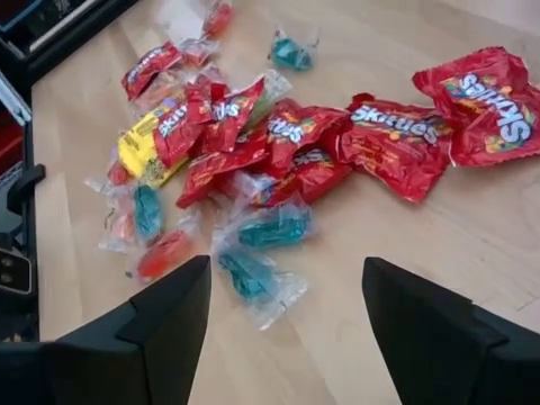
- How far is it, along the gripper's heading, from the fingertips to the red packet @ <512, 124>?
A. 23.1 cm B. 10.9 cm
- B. 10.9 cm
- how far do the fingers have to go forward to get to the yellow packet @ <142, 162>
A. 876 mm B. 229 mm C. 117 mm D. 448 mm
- B. 229 mm
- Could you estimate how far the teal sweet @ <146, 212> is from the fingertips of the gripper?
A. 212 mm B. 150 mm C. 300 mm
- A. 212 mm
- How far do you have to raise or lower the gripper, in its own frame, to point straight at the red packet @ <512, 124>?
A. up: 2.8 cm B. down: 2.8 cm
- A. up: 2.8 cm
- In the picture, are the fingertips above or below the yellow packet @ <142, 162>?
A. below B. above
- A. below
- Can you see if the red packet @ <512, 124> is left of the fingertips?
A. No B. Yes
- A. No
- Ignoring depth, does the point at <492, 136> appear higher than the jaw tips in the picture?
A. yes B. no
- A. yes
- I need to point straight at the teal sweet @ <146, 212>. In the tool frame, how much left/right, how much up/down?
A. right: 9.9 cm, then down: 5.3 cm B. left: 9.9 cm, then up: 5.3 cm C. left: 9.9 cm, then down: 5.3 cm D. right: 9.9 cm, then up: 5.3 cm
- C. left: 9.9 cm, then down: 5.3 cm
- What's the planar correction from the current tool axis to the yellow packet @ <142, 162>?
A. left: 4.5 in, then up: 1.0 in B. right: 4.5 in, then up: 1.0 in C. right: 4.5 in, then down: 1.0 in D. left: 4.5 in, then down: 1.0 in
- D. left: 4.5 in, then down: 1.0 in
